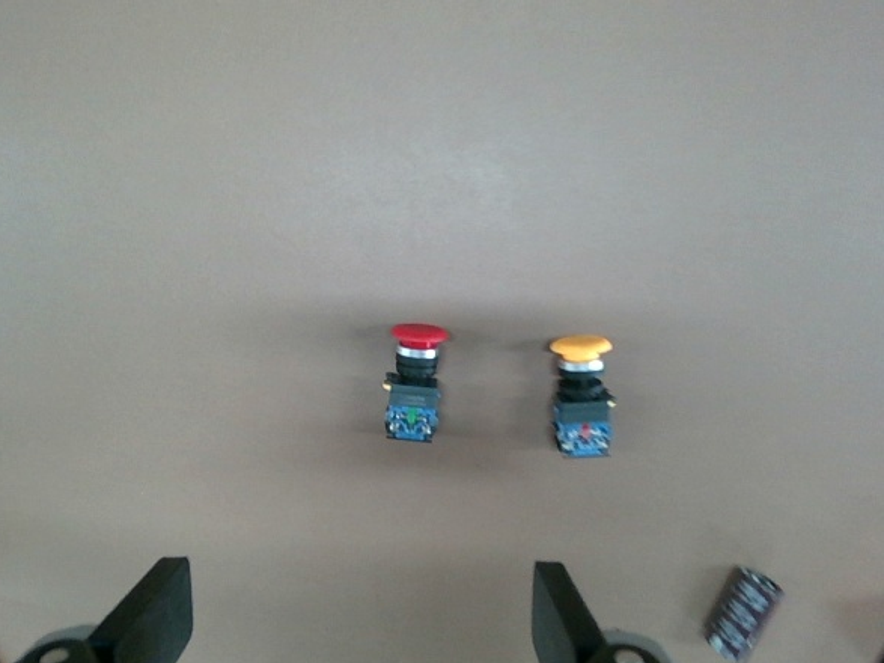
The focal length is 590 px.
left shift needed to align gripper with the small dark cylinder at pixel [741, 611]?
No.

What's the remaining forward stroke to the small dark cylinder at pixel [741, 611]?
0.235 meters.

